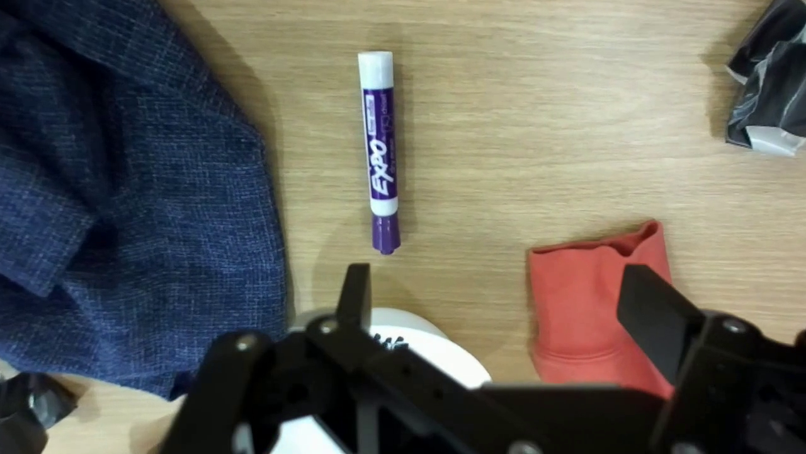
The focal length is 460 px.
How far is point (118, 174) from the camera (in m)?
0.275
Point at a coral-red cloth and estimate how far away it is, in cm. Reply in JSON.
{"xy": [589, 302], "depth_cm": 30.8}
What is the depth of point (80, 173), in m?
0.249
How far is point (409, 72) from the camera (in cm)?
26.0
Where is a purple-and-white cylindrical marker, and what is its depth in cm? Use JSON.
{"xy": [380, 151], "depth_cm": 26.0}
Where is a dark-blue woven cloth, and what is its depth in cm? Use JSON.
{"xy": [177, 189], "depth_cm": 27.9}
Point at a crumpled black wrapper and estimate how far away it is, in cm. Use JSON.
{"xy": [771, 91], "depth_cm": 25.1}
